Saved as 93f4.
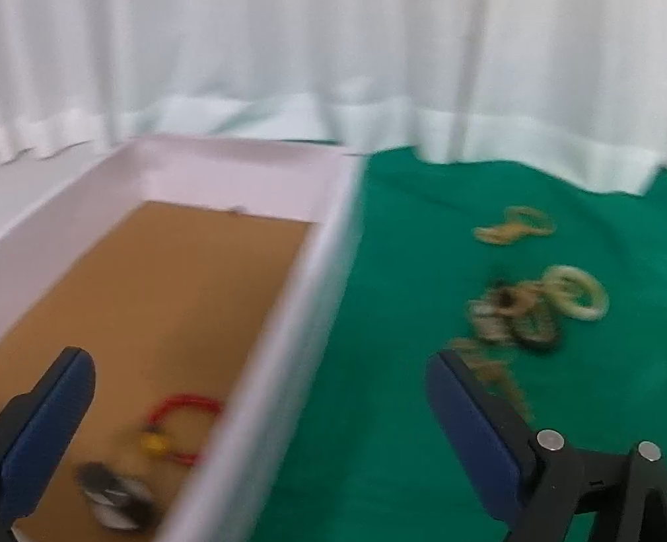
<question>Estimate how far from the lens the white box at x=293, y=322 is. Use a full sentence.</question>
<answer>The white box at x=293, y=322 appears at a camera distance of 24.5cm.</answer>
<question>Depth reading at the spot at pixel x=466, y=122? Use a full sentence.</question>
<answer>In this image, the depth of the spot at pixel x=466, y=122 is roughly 59.7cm.</answer>
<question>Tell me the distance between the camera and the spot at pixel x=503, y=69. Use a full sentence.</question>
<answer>In camera coordinates, the spot at pixel x=503, y=69 has a depth of 54.3cm.</answer>
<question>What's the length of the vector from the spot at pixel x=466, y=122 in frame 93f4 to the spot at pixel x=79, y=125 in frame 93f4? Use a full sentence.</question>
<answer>distance from the spot at pixel x=466, y=122 in frame 93f4 to the spot at pixel x=79, y=125 in frame 93f4 is roughly 71.6cm</answer>
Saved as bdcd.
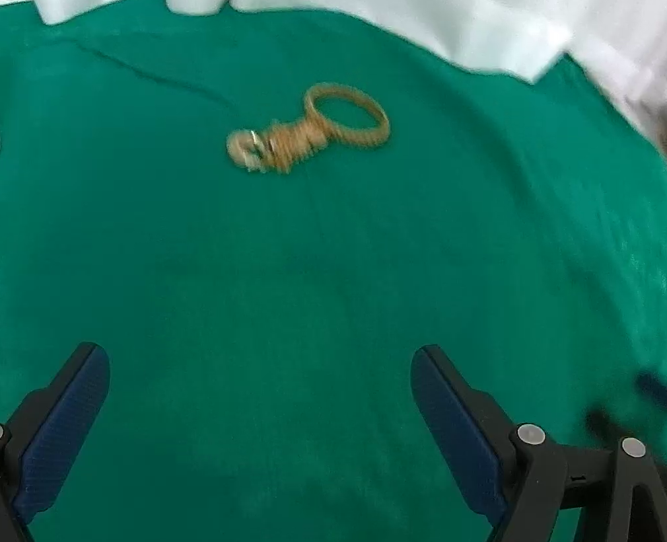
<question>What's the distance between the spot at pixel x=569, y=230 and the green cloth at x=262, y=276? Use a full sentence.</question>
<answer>The green cloth at x=262, y=276 lies at a distance from the spot at pixel x=569, y=230 of about 23.6cm.</answer>
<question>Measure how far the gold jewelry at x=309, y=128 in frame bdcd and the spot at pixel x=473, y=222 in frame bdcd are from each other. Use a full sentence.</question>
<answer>A string stretched from the gold jewelry at x=309, y=128 in frame bdcd to the spot at pixel x=473, y=222 in frame bdcd would measure 12.2cm.</answer>
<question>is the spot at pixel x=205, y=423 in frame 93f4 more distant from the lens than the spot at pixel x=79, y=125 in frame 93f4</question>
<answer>no</answer>
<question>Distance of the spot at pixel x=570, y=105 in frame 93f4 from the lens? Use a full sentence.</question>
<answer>The estimated depth of the spot at pixel x=570, y=105 in frame 93f4 from the camera is 55.2cm.</answer>
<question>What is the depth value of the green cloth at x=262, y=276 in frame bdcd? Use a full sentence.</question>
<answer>The depth at the green cloth at x=262, y=276 in frame bdcd is 19.2cm.</answer>
